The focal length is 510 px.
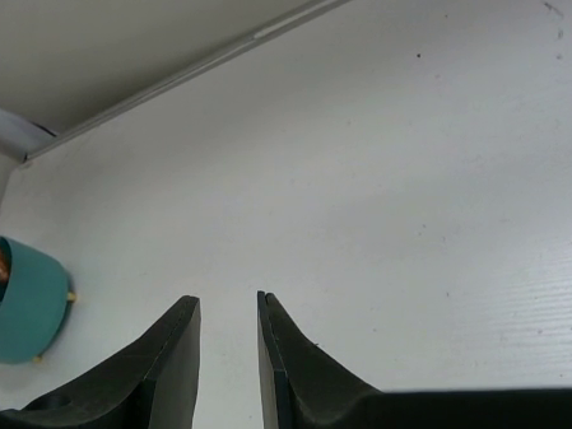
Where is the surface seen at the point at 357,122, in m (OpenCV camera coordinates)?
(0.066, -0.086, 0.486)

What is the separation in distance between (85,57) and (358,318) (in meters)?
0.58

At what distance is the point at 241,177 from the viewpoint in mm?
540

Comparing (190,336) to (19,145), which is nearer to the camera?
(190,336)

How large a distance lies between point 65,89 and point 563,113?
0.72 metres

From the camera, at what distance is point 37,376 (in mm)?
586

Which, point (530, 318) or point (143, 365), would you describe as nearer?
point (143, 365)

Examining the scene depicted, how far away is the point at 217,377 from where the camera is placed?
17.55 inches

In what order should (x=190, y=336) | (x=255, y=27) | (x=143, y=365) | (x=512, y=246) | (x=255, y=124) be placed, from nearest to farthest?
(x=143, y=365), (x=190, y=336), (x=512, y=246), (x=255, y=124), (x=255, y=27)

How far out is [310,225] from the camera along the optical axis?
0.46 meters

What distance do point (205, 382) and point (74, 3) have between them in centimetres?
49.2

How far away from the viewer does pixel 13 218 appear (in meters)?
0.79

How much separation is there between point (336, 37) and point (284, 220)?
21.5 centimetres

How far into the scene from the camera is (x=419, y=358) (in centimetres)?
36.1

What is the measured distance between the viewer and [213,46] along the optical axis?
697 millimetres

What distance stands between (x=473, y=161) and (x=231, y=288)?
0.24m

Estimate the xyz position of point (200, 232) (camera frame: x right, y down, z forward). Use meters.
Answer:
(-0.092, 0.019, 0.538)

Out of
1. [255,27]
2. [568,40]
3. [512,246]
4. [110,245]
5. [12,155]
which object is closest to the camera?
[512,246]

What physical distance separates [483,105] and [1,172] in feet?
2.66

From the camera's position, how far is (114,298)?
0.57 meters

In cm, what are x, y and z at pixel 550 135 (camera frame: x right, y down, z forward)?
(19.1, -5.7, 38.2)

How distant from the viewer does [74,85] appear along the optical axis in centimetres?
80.1

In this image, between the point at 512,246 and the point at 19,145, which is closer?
the point at 512,246
